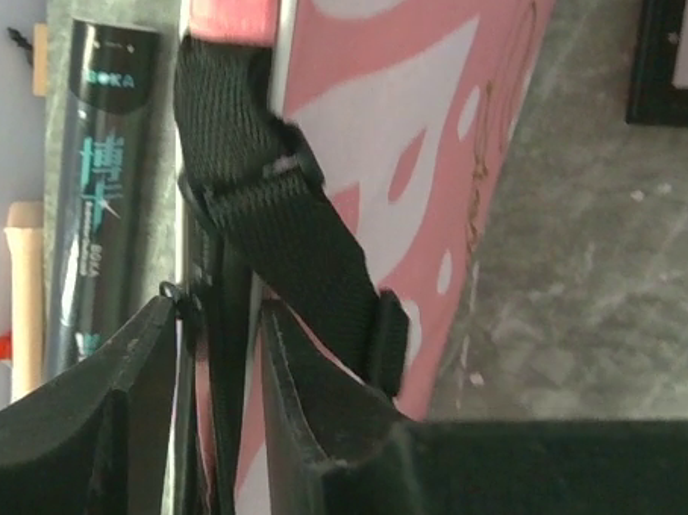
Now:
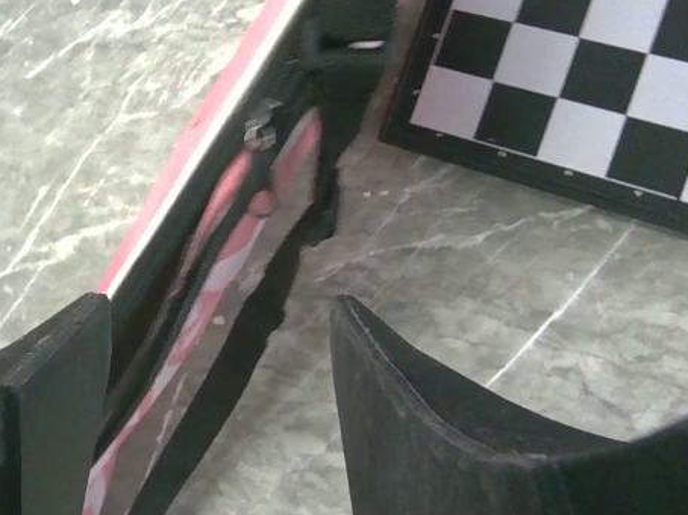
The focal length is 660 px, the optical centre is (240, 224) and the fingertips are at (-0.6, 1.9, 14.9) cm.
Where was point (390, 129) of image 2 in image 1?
[642, 103]
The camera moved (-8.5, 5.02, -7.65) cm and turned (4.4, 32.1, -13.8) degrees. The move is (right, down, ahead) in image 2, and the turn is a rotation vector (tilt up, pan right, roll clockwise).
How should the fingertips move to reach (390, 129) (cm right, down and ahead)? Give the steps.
Match in image 1: (642, 103)
Lens distortion: small
With the camera's turn undone = (642, 103) rotated by (-4.4, -32.1, 13.8) degrees = (241, 213)
Parallax in x = 241 − 390 = -149 px
Pixels from centre = 241 − 240 = 1 px
Depth = (focal length × move right − pixels from centre × move ahead) ÷ parallax = (660 × (-8.5) − 1 × (-7.65)) ÷ (-149) = (-5610 − (-7.65)) ÷ (-149) = -5602.35 ÷ (-149) = 37.6 cm
Right of the camera = (x − centre x) × depth ÷ focal length = (390 − 240) × 37.6 ÷ 660 = 8.5 cm
Down from the camera = (y − centre y) × depth ÷ focal length = (129 − 224) × 37.6 ÷ 660 = -5.4 cm
Offset = (right, down, depth) − fingertips = (8.5, -5.4, 37.6) − (-0.6, 1.9, 14.9) = (9.1, -7.3, 22.7) cm
Is that point where the fingertips would close? no
